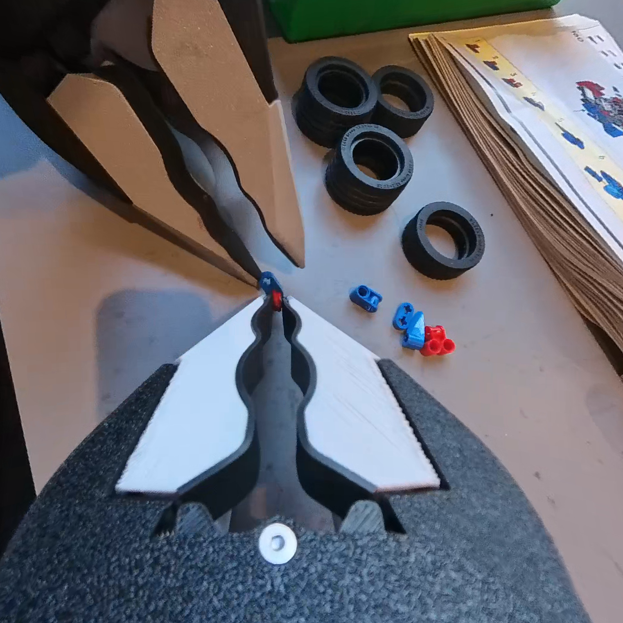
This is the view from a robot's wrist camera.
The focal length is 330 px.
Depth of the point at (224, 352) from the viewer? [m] 0.097
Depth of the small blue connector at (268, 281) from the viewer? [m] 0.162
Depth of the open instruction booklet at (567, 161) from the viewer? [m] 0.215
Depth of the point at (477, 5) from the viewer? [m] 0.277
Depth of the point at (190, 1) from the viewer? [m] 0.098
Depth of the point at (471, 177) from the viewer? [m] 0.231
